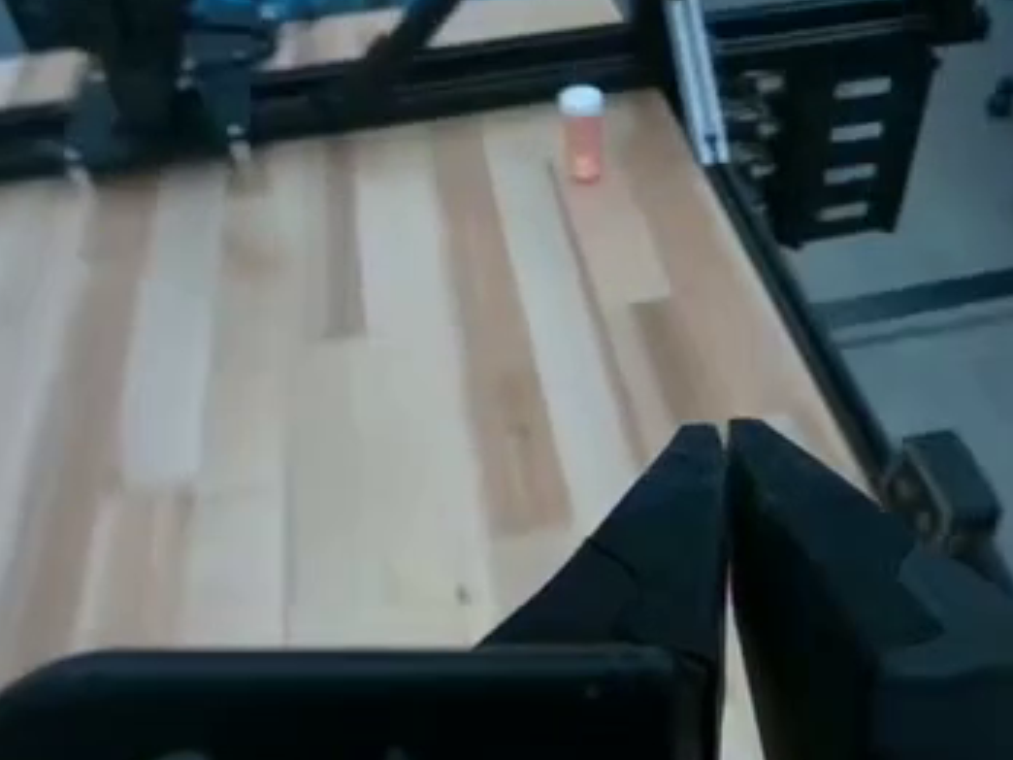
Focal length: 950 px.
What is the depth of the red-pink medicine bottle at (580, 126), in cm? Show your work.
True span: about 6.6 cm
Endpoints: (580, 85), (580, 181)
Span in the image = 181 - 85 = 96 px
Distance from the camera = focal length * true span / span in the image = 950 * 6.6 / 96 = 65.3 cm
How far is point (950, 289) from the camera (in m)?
1.76
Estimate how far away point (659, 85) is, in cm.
73.5
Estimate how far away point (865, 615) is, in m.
0.06
